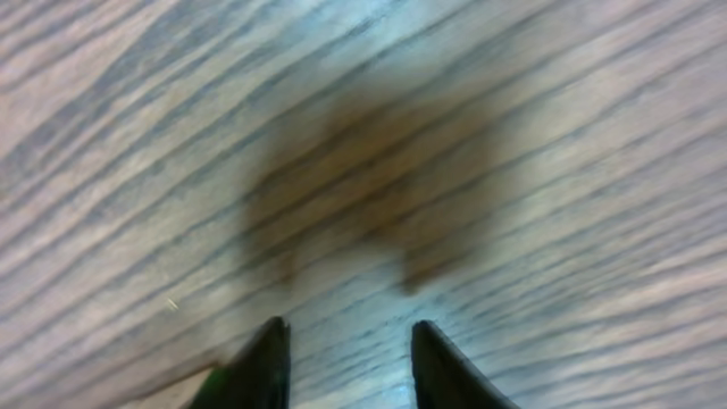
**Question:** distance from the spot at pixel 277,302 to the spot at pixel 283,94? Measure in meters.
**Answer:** 0.060 meters.

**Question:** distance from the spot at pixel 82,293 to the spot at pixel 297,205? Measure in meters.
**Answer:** 0.074 meters.

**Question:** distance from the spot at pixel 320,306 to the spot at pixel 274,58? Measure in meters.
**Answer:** 0.070 meters.

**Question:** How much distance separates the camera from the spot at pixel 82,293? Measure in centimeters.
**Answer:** 11.3 centimeters.

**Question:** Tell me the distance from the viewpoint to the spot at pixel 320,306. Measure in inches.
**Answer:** 4.3 inches.

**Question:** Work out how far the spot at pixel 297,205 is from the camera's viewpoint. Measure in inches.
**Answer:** 4.0 inches.

